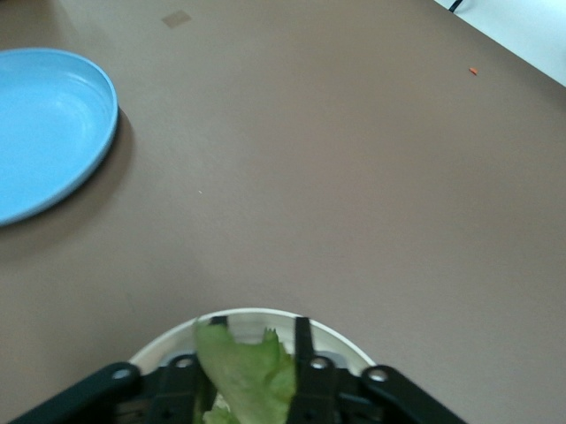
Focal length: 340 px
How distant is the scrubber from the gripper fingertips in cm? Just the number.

Scrubber not visible.

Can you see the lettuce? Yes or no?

Yes.

